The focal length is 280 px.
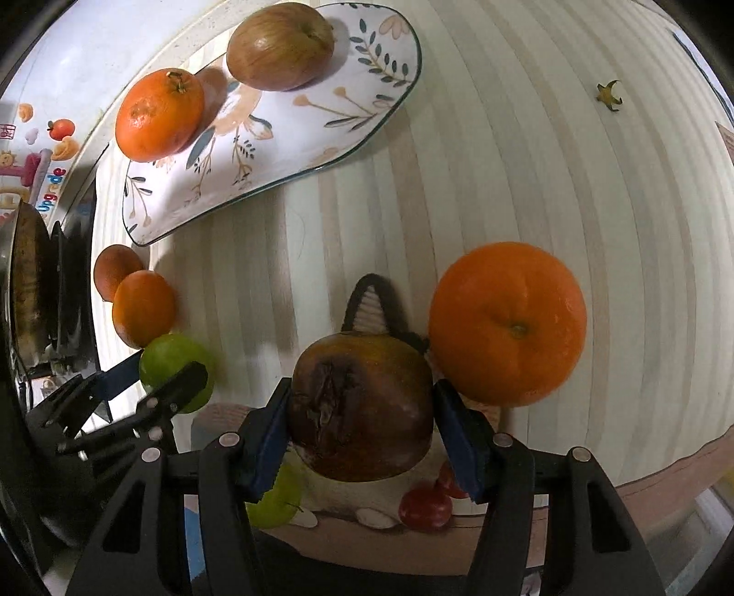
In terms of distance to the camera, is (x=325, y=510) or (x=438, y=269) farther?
(x=325, y=510)

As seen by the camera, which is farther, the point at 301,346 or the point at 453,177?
the point at 301,346

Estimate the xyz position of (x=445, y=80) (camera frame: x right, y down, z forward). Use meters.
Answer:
(0.048, -0.138, 0.121)

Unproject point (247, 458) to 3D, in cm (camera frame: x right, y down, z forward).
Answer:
(-3.1, 3.9, 6.4)

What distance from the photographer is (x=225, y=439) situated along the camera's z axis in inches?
2.65

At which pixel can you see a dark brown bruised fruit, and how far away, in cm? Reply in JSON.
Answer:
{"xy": [362, 409], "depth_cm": 8.1}

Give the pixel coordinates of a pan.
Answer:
(27,284)

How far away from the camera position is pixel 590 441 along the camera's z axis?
112 mm

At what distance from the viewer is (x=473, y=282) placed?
9.1 cm

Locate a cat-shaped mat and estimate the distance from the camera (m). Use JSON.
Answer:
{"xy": [371, 306], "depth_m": 0.147}

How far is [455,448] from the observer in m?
0.076

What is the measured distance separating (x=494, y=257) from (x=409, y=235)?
0.056 metres

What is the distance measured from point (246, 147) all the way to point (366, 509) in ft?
0.846

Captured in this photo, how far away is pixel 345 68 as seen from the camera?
0.131 meters

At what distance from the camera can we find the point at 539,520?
0.121m

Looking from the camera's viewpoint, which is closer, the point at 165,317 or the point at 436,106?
the point at 436,106

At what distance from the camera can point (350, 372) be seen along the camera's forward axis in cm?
8.5

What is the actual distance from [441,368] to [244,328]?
0.128 m

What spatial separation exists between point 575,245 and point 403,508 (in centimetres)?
16.8

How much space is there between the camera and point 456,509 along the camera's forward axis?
139mm
